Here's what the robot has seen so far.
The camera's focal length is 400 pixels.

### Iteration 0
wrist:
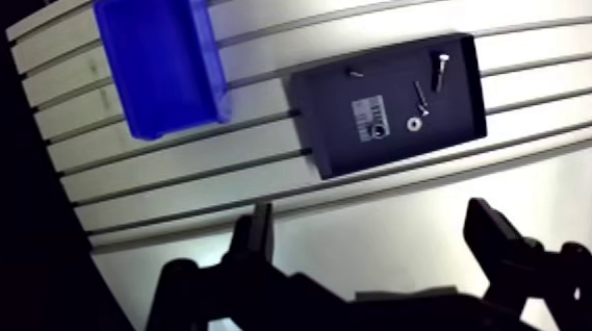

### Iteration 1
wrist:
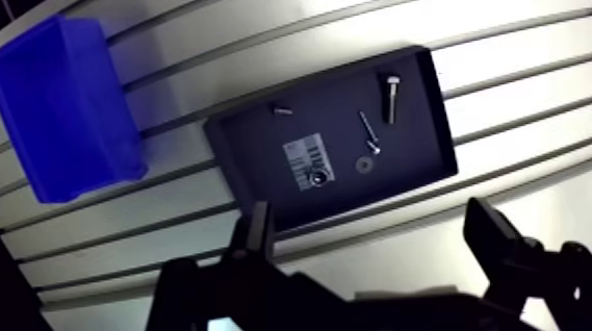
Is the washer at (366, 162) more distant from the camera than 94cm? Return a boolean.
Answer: False
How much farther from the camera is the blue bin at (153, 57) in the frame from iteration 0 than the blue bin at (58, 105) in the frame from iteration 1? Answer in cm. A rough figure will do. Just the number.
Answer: 7
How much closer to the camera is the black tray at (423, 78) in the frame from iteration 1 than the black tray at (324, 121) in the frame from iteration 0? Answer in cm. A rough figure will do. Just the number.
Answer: 11
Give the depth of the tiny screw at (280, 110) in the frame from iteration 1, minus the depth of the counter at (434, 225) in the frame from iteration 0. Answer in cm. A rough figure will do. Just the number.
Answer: -16
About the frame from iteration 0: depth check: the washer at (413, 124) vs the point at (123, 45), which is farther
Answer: washer at (413, 124)
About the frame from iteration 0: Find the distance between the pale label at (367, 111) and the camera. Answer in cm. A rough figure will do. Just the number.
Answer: 45
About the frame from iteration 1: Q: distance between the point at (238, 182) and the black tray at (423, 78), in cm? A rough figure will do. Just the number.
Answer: 20
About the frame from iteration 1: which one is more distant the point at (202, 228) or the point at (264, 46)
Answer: point at (202, 228)
